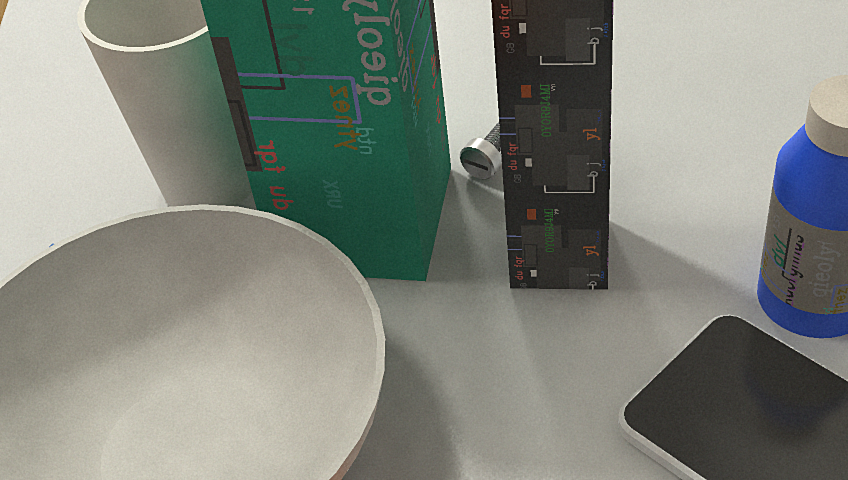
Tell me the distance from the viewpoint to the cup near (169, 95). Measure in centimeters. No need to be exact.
roughly 51 cm

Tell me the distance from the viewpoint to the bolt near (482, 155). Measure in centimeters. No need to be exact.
roughly 56 cm

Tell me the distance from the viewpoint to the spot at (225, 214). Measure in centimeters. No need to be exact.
roughly 50 cm

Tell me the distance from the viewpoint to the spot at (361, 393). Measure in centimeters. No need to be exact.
roughly 45 cm

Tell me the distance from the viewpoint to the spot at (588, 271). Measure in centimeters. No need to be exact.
roughly 51 cm

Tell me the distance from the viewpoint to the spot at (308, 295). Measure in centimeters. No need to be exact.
roughly 49 cm

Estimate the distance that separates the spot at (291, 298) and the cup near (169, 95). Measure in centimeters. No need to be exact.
roughly 10 cm

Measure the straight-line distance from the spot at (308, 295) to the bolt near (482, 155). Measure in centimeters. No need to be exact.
roughly 12 cm

